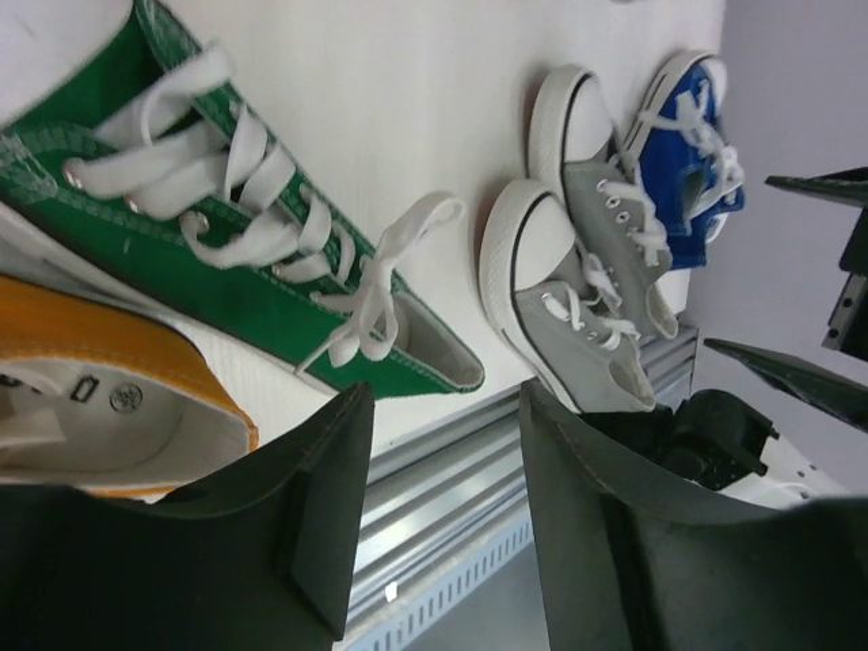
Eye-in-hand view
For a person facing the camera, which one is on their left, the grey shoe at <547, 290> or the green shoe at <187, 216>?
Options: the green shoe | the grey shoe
the grey shoe
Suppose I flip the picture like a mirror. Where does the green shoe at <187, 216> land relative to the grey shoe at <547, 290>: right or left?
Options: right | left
right
